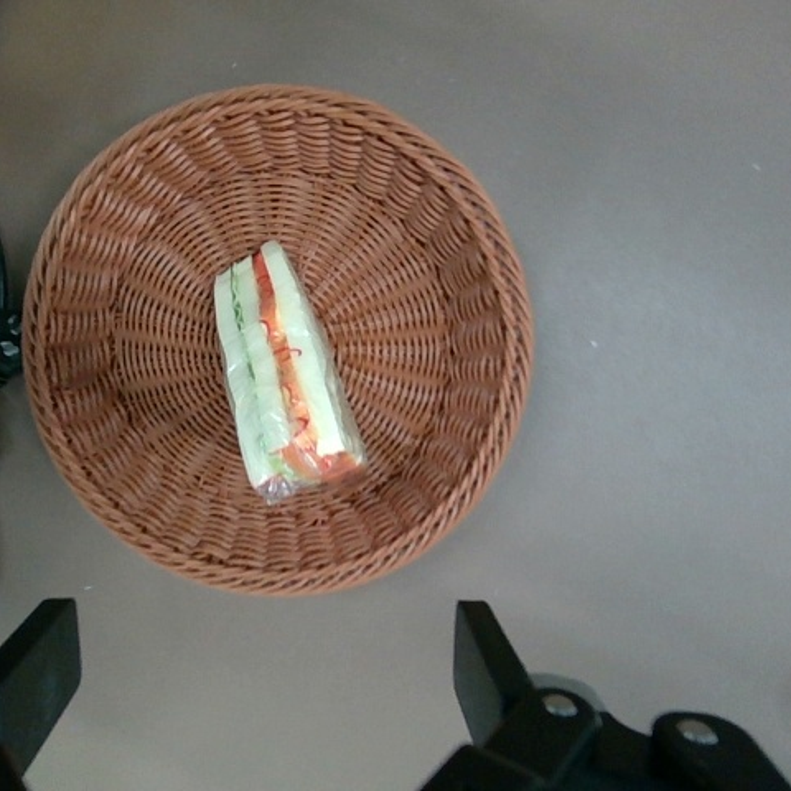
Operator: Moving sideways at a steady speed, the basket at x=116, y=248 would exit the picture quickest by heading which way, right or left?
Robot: Left
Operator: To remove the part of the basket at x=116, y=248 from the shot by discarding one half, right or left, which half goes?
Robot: Left
